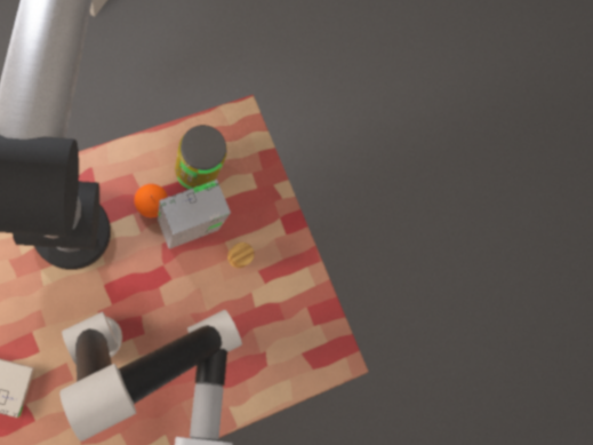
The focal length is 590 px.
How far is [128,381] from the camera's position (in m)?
0.65

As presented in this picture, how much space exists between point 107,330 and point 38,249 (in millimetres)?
259

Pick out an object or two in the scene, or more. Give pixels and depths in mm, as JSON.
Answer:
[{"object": "jar", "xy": [200, 156], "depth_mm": 960}, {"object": "cylinder", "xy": [240, 255], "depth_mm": 1050}]

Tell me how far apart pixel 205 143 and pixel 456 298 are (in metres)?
1.16

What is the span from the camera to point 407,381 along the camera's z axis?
1785 mm

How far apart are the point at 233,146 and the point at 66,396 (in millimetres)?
637

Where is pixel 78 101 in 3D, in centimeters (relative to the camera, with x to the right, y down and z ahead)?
(-65.1, -36.3, 168.9)

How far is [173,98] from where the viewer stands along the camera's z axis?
1.76m

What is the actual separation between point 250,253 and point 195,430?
33.5 cm

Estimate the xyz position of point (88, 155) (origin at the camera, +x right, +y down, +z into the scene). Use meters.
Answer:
(-0.389, -0.126, 1.062)

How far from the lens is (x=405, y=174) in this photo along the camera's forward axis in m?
1.91

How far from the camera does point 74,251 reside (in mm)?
992

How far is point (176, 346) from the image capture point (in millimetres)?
771

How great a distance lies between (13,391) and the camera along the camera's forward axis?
942 millimetres

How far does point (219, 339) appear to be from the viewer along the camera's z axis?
0.86 metres
